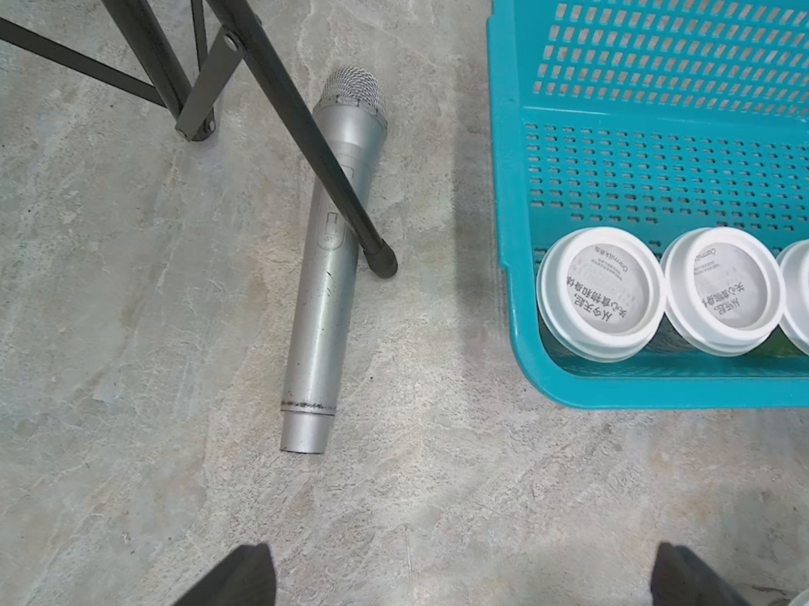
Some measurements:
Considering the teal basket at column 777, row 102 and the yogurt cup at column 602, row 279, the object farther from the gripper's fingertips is the teal basket.
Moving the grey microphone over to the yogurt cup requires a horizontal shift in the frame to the right.
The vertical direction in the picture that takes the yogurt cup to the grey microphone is up.
